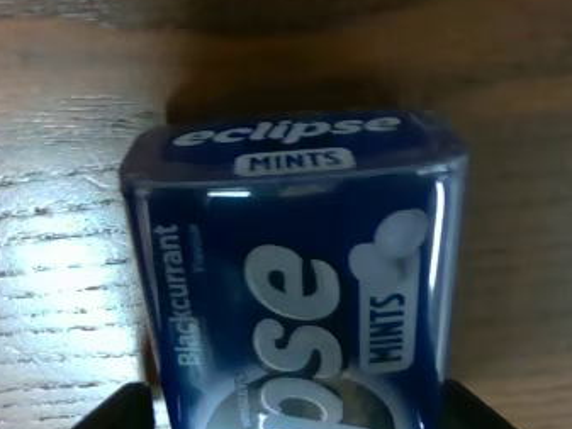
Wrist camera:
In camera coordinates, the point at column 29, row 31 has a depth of 73 mm.
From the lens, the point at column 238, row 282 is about 67 mm away.
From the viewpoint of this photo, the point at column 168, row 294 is 68 mm away.
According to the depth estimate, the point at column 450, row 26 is 74 mm from the camera.
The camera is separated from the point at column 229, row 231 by 64 mm.
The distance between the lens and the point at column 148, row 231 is 65 mm.
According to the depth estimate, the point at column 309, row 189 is 62 mm from the camera.
